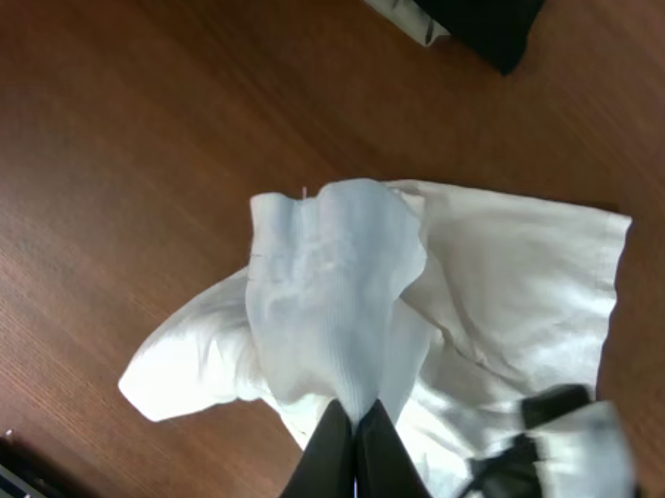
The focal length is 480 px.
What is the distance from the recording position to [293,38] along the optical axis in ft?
1.27

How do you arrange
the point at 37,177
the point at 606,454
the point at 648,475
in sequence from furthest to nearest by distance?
1. the point at 648,475
2. the point at 37,177
3. the point at 606,454

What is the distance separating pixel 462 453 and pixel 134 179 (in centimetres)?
34.1

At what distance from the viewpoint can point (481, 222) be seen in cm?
39.9

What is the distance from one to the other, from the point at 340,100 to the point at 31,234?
259 mm

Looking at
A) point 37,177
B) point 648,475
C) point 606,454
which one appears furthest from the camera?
point 648,475

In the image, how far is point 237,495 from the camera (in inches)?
15.18

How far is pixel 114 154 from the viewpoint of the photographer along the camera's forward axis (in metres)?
0.38

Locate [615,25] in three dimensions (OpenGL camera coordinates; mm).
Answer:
(252, 200, -410)

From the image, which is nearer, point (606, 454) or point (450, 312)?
point (606, 454)

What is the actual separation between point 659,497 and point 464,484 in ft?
0.65

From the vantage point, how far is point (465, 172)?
0.40 meters

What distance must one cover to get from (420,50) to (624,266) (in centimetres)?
26.1

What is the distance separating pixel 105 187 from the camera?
14.83 inches

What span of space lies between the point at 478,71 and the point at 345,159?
0.14 metres

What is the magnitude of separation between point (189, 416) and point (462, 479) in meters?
0.23

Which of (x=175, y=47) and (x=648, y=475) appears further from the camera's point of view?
(x=648, y=475)

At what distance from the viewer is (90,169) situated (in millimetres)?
376

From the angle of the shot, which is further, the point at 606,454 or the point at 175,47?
the point at 175,47

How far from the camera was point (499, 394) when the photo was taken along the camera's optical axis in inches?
15.49

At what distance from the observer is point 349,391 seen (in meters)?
0.09

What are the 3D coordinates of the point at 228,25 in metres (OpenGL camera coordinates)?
(-0.081, 0.177, -0.383)

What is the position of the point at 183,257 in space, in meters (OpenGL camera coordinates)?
(-0.116, -0.007, -0.381)
